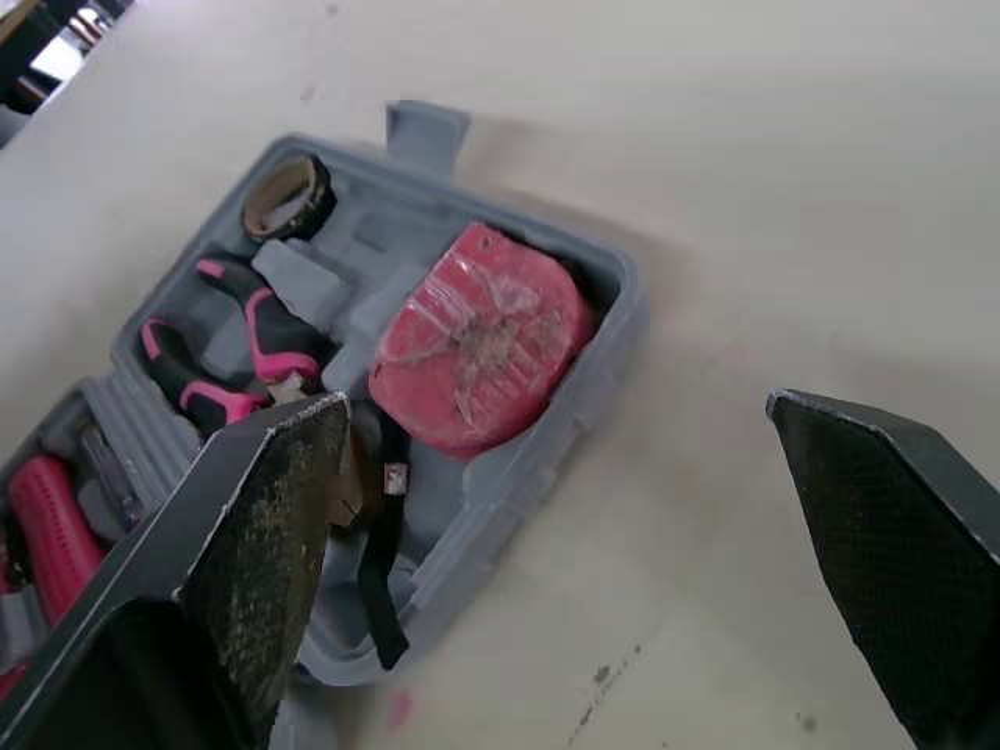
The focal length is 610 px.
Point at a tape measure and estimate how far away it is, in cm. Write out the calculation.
Position in the image: (477, 336)
Edge pixels: (421, 438), (541, 252)
Size in pixels = √((541 − 421)² + (438 − 252)²) = 221 px
True size ≈ 5.7 cm
Distance from the camera = focal length × true size ÷ size in pixels = 610 × 5.7 ÷ 221 = 15.7 cm
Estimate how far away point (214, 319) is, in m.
0.23
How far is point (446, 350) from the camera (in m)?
0.16
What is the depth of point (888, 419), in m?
0.08
